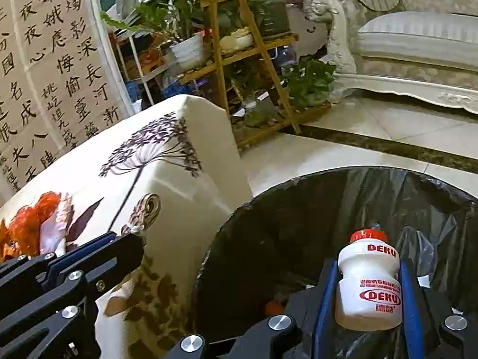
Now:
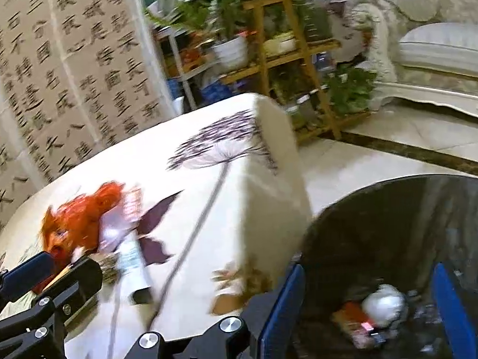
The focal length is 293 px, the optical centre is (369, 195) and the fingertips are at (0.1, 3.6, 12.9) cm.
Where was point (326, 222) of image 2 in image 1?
[239, 221]
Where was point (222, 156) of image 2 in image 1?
[140, 161]
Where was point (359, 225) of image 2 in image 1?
[278, 222]
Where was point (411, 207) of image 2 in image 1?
[335, 202]
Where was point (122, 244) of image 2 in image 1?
[55, 251]
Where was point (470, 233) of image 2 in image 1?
[395, 226]
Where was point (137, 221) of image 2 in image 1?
[65, 228]
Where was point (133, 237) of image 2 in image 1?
[63, 244]
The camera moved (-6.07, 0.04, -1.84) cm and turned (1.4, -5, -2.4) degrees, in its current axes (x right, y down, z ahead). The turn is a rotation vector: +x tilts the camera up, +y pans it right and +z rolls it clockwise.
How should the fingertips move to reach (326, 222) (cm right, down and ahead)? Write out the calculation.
Same point in image 1: (239, 221)
Lens distortion: too large to triangulate
Depth ≈ 29.5 cm
Right of the camera = (x - centre x) * depth / focal length = (326 - 369) * 29.5 / 293 = -4.3 cm
Down from the camera = (y - centre y) * depth / focal length = (222 - 195) * 29.5 / 293 = 2.7 cm
Offset = (right, down, depth) - fingertips = (-4.3, 2.7, 29.5) - (0.1, 3.6, 12.9) = (-4.4, -0.9, 16.6) cm
Between the fingers? no
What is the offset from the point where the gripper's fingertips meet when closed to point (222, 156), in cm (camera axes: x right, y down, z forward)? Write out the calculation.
Same point in image 1: (140, 161)
Lens distortion: too large to triangulate
Depth ≈ 26.6 cm
Right of the camera ≈ -14.7 cm
Down from the camera ≈ -3.9 cm
Offset = (right, down, depth) - fingertips = (-14.7, -3.9, 26.6) - (0.1, 3.6, 12.9) = (-14.8, -7.5, 13.7) cm
Between the fingers? no
